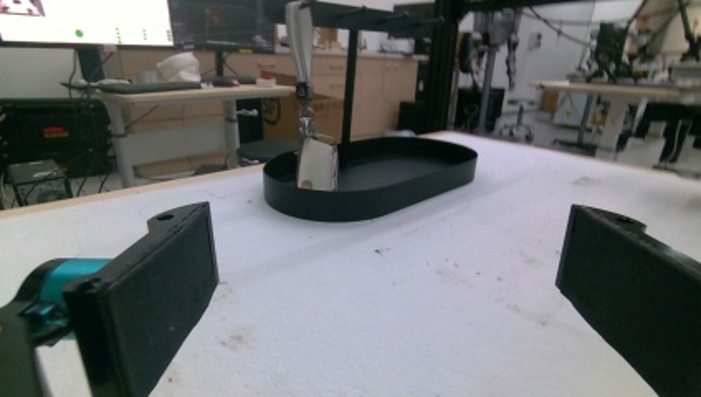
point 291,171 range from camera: 44 centimetres.
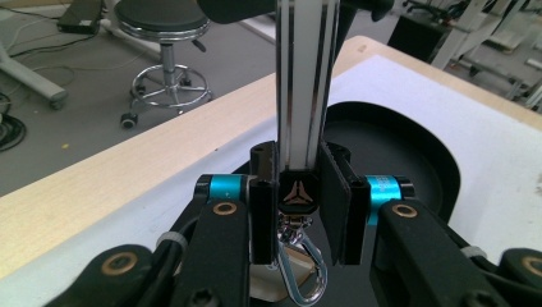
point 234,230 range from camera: 6 centimetres.
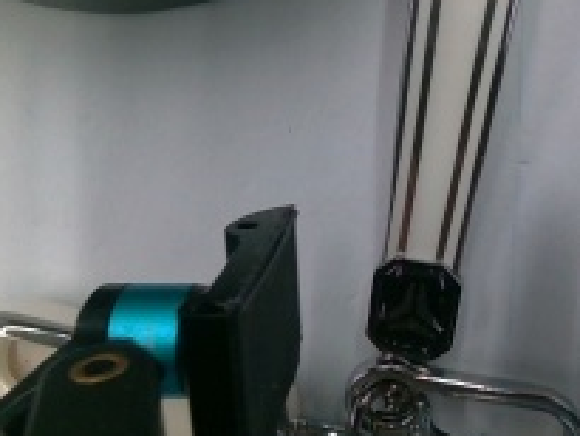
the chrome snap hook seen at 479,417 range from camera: 12 centimetres.
